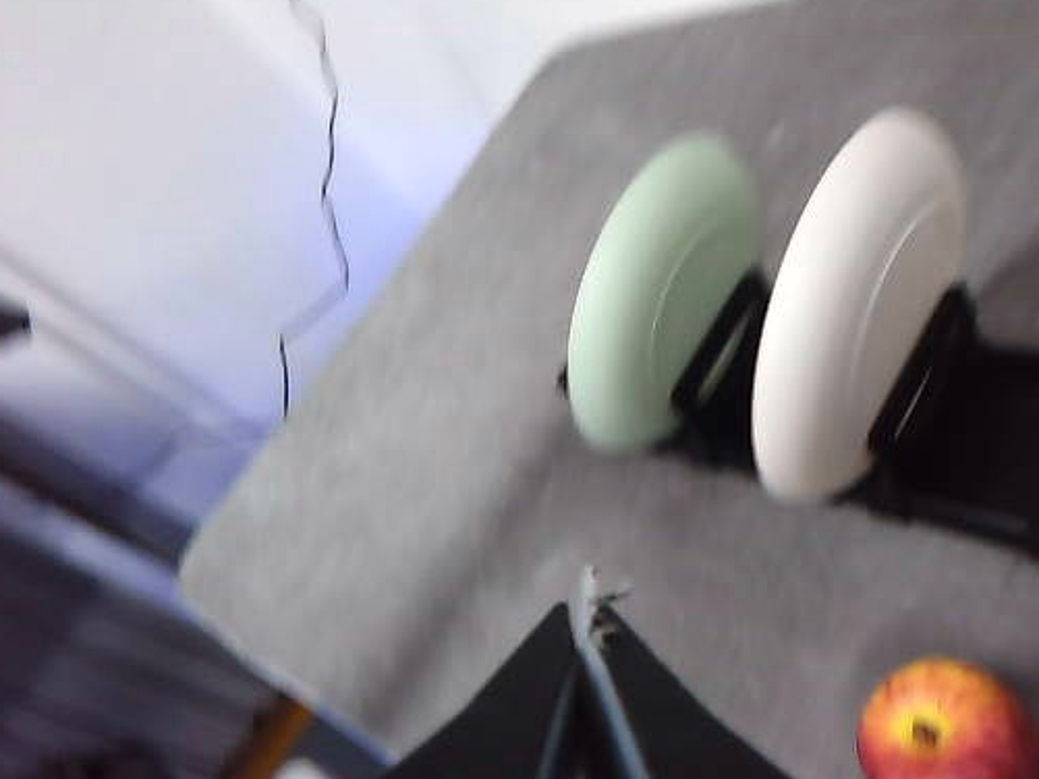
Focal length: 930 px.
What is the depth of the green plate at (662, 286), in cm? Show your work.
Actual size ≈ 18.7 cm
Opposite edges: (582, 434), (730, 146)
Size in the image = √((730 − 582)² + (434 − 146)²) = 324 px
Depth = focal length × actual size / size in the image = 930 × 18.7 / 324 = 53.7 cm
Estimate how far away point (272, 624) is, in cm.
78.7
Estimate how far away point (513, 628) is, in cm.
63.4
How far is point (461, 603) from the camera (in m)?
0.676
